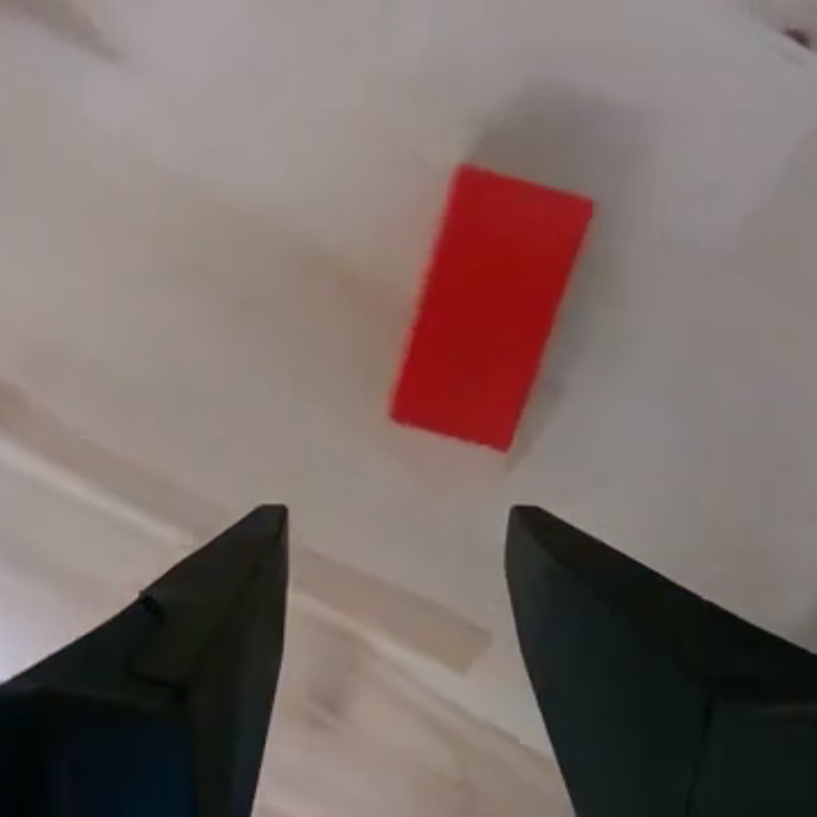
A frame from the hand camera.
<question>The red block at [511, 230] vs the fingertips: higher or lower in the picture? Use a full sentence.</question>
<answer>In the picture, the red block at [511, 230] appears higher than the fingertips.</answer>
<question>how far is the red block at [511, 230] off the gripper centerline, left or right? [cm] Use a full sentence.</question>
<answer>With respect to the gripper tips, the lateral displacement of the red block is 2.5 cm right.</answer>
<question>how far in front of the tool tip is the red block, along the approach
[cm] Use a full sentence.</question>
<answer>The fingertips would come level with the red block after a forward move of 6.4 cm.</answer>
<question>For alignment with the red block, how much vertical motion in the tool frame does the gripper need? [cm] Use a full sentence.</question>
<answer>In gripper coordinates, the vertical delta from the gripper's pointing axis to the red block is 3.9 cm up.</answer>
